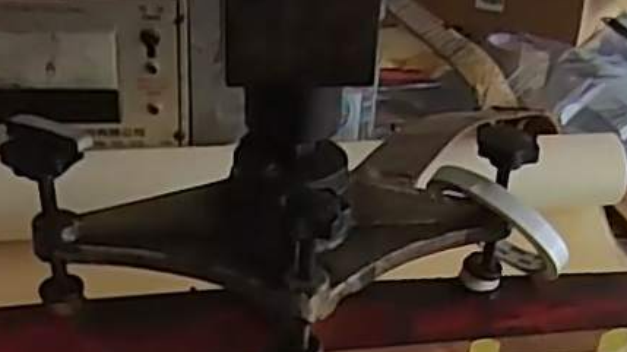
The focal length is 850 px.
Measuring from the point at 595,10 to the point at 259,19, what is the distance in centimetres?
78.4

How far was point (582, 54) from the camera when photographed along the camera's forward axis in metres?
1.092

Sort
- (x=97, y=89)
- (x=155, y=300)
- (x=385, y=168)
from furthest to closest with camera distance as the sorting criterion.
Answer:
1. (x=97, y=89)
2. (x=385, y=168)
3. (x=155, y=300)

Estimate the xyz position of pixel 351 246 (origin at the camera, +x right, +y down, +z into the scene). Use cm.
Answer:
(2.0, 3.7, 44.4)

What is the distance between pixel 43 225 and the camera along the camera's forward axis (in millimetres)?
435

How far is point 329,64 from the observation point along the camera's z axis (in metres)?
0.406

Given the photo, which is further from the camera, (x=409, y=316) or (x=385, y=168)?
(x=385, y=168)

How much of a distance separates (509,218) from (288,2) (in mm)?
177

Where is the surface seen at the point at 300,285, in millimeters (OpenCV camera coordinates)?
(-6, 51, 398)

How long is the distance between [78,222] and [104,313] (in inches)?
2.41

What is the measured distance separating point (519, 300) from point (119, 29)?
34.7cm

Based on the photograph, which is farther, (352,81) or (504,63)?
(504,63)

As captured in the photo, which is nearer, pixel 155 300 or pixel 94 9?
pixel 155 300

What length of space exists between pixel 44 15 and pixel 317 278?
0.334 m

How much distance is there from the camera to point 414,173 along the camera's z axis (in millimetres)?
560

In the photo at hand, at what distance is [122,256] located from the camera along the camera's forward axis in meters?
0.439

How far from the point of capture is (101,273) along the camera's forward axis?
468 millimetres

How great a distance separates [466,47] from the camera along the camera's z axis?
0.881m

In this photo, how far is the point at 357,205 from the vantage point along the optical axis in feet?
1.504

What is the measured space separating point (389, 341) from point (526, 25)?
0.710 m

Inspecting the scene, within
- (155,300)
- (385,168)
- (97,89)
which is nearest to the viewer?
(155,300)

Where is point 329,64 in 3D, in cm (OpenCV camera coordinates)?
(0.8, -5.3, 40.6)

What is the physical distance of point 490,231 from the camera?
47.3 cm
